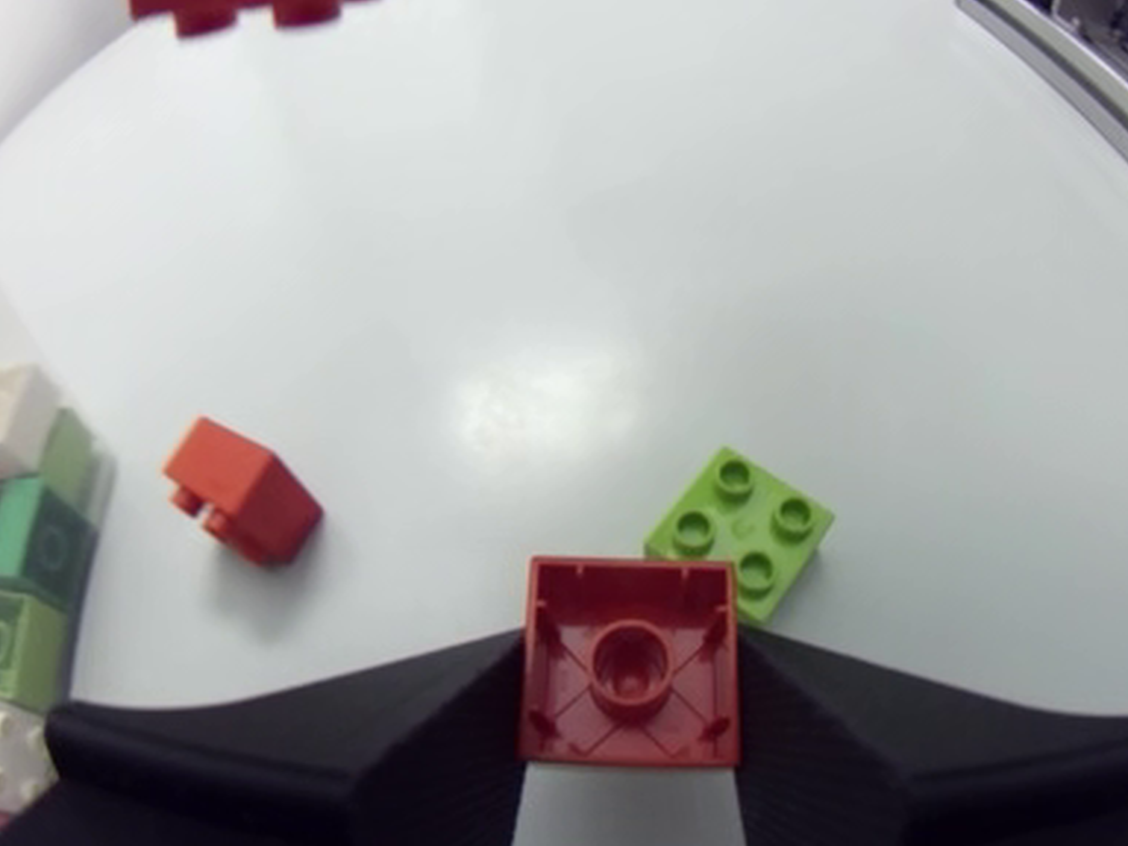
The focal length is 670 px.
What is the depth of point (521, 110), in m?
0.27
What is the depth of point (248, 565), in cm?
16.2
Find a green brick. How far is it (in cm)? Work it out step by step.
Pixel: (744, 518)
Opposite edges: (683, 495), (797, 572)
Span in pixels = √((797 − 683)² + (572 − 495)²) = 138 px
True span ≈ 3.1 cm
Depth = focal length × true span / span in pixels = 670 × 3.1 / 138 = 15.1 cm
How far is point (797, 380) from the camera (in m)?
0.19
